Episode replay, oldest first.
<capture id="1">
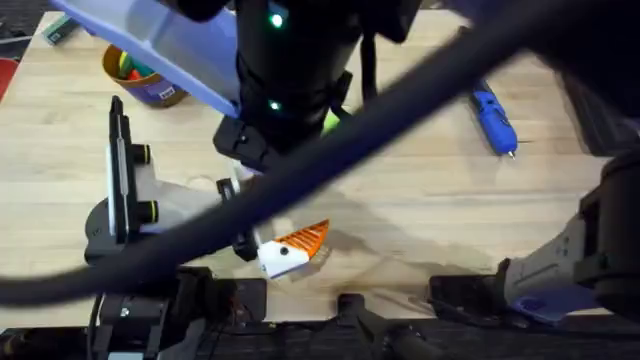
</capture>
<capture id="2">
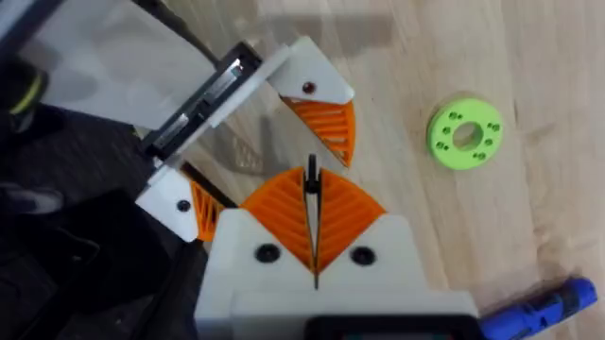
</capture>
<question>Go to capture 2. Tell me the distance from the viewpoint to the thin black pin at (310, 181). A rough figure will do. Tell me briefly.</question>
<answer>Looks like 185 mm.</answer>
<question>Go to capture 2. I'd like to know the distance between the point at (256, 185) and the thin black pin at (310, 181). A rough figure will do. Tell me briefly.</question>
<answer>About 280 mm, straight-line.</answer>
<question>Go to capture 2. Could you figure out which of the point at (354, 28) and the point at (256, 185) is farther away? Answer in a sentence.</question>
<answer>The point at (256, 185) is the farther one.</answer>
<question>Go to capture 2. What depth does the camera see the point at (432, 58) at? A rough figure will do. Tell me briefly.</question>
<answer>Looks like 404 mm.</answer>
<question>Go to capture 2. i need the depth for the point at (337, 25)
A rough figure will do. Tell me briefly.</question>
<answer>Maybe 386 mm.</answer>
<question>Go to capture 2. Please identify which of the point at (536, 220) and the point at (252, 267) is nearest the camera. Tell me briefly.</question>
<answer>Looks like the point at (252, 267).</answer>
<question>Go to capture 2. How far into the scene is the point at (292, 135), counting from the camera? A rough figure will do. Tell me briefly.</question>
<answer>About 432 mm.</answer>
